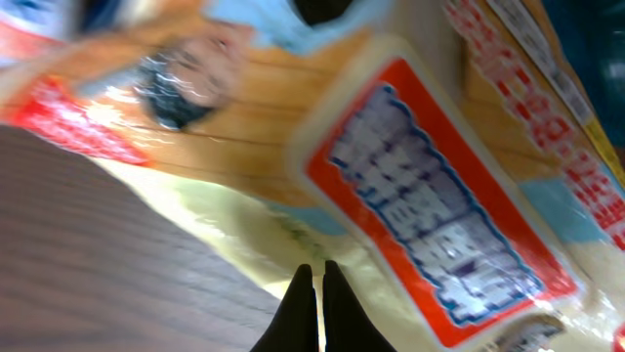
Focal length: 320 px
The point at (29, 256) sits 13.0 centimetres from the camera.
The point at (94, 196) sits 12.5 centimetres from the camera.
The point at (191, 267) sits 13.0 centimetres from the camera.
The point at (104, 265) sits 13.0 centimetres from the camera.
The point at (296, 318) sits 6.4 centimetres from the camera.
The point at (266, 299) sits 13.3 centimetres from the camera.
